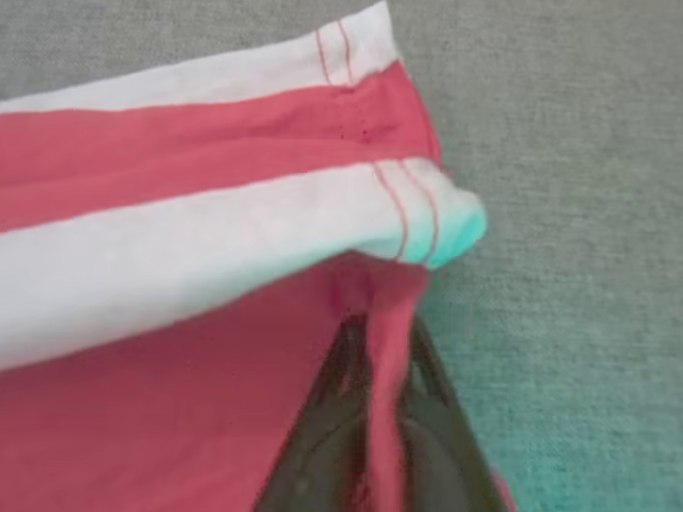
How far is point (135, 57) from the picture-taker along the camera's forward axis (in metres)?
0.131

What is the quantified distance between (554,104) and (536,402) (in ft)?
0.242

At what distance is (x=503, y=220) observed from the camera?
109mm

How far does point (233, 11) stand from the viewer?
13.9 cm

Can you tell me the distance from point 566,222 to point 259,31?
3.51 inches

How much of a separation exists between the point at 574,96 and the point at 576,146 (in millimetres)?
15

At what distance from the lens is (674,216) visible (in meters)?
0.110

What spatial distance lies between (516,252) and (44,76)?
0.118 meters

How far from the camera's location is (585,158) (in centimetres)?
11.7

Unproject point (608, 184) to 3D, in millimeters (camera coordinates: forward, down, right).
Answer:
(114, -16, 61)

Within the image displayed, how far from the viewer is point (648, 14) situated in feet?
0.458

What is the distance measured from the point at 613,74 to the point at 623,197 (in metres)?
0.038

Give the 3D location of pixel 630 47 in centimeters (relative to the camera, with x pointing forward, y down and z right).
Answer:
(13.4, -5.5, 7.7)

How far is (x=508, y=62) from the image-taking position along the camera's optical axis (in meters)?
0.131

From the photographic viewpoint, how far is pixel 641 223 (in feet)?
0.360

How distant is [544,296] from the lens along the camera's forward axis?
4.00 inches

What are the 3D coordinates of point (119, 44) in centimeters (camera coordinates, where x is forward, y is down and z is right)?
(13.4, -5.3, -5.5)
